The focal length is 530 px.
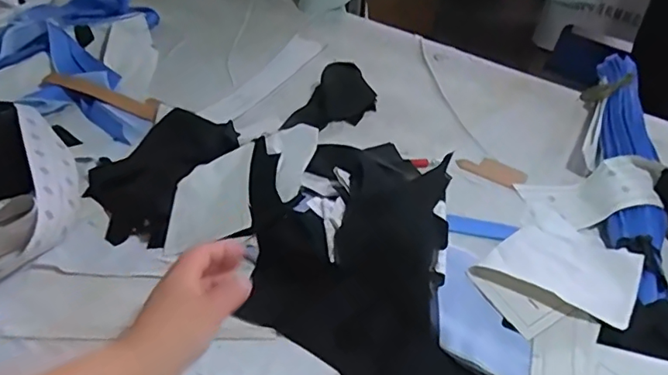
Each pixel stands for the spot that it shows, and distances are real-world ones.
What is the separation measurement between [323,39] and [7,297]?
2.038 feet

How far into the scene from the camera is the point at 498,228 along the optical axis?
61.1 cm

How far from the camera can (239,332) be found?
479 millimetres

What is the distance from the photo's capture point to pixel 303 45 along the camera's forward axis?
894mm

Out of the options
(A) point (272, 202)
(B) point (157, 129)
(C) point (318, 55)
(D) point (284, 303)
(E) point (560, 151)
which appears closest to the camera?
(D) point (284, 303)

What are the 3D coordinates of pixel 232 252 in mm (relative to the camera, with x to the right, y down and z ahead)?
(-86, 56, 456)

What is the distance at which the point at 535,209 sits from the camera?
64.4 cm

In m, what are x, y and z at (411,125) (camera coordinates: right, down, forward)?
(0.109, -0.086, 0.746)

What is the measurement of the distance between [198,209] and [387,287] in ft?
0.695

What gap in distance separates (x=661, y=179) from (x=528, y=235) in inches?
7.67

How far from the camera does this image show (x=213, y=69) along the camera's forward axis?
805 millimetres

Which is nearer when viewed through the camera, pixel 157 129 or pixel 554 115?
pixel 157 129

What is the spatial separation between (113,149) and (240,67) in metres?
0.254

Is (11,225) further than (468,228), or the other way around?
(468,228)

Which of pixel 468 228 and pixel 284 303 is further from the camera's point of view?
pixel 468 228

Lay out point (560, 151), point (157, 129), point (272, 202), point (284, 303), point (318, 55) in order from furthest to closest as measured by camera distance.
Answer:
point (318, 55)
point (560, 151)
point (157, 129)
point (272, 202)
point (284, 303)

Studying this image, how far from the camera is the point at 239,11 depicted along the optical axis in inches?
39.03

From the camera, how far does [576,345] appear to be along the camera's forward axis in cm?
47.3

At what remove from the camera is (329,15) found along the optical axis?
98.9 centimetres

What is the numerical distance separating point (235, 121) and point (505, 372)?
0.452 m

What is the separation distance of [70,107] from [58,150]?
0.121m

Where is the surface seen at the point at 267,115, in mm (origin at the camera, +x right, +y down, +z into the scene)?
(-92, -100, 742)

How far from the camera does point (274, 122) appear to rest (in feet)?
2.398
